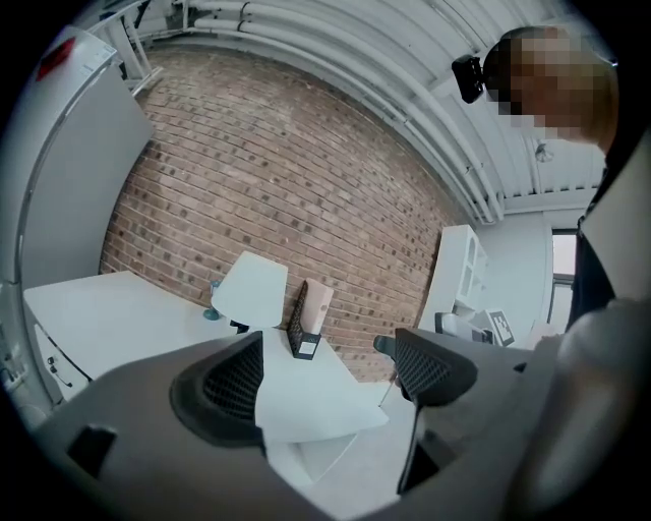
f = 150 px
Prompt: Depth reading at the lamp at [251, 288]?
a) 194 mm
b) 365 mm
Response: b

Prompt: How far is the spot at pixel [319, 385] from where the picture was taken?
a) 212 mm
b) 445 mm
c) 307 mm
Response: b

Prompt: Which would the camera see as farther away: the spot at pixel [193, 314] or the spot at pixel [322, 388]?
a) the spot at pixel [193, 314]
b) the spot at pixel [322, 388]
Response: a

